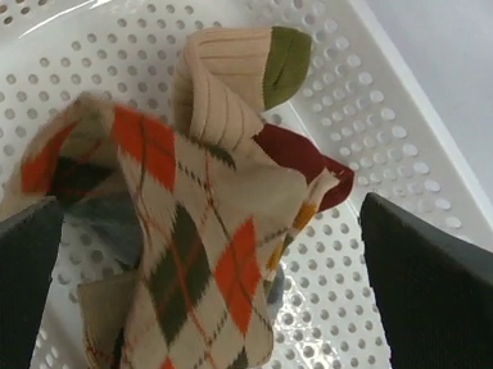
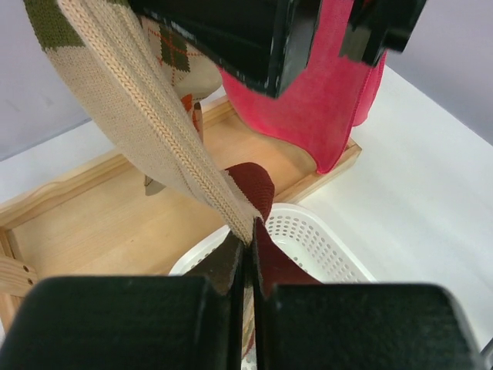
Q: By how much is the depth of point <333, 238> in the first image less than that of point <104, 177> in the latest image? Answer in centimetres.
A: 18.3cm.
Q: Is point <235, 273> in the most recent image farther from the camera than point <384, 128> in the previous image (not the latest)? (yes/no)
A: No.
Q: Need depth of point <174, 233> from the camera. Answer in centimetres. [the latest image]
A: About 48.3cm.
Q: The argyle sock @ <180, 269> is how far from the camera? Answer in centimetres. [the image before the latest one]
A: About 22.8cm.
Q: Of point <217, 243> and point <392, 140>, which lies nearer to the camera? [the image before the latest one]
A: Point <217, 243>.
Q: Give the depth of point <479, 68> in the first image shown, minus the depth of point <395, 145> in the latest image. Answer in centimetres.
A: -20.3cm.
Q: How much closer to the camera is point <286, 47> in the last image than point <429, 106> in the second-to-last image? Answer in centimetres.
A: 18.5cm.
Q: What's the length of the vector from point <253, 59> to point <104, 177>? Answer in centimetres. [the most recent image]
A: About 49.9cm.
